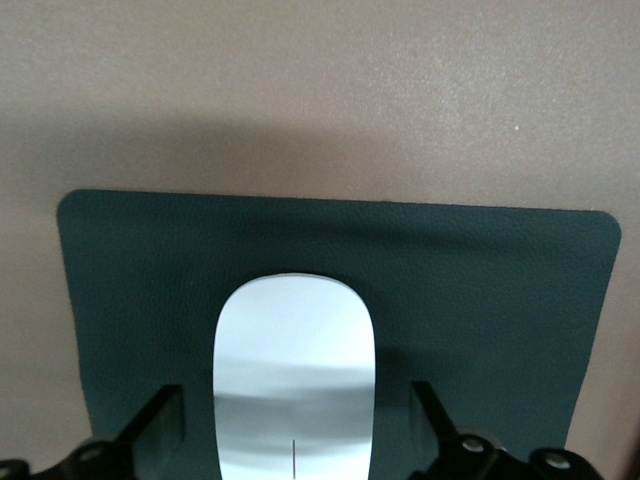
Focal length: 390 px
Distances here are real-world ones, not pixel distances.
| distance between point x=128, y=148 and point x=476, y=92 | 11.8 centimetres. |
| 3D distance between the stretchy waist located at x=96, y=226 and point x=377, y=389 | Not visible. |
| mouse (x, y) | x=295, y=380 |
